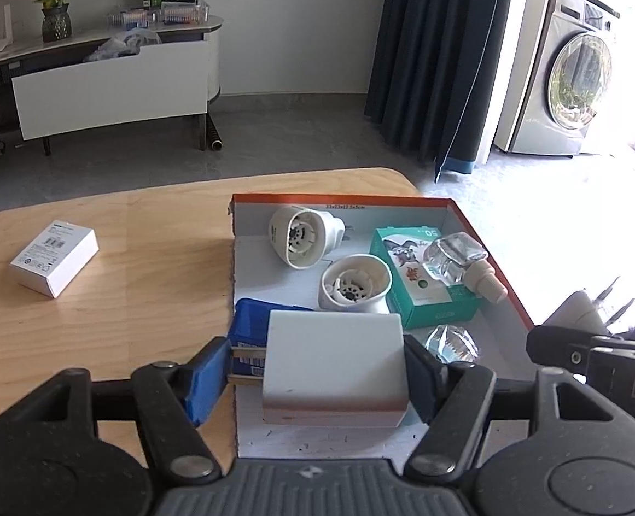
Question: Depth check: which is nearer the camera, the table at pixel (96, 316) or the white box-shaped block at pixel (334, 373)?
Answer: The white box-shaped block.

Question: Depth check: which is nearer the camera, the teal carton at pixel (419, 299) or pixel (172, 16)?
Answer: The teal carton at pixel (419, 299).

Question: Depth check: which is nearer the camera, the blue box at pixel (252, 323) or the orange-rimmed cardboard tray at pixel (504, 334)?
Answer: The blue box.

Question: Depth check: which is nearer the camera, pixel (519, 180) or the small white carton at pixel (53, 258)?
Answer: The small white carton at pixel (53, 258).

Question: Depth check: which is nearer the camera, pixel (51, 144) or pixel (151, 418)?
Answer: Pixel (151, 418).

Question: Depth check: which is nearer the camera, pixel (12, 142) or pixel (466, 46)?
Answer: Pixel (466, 46).

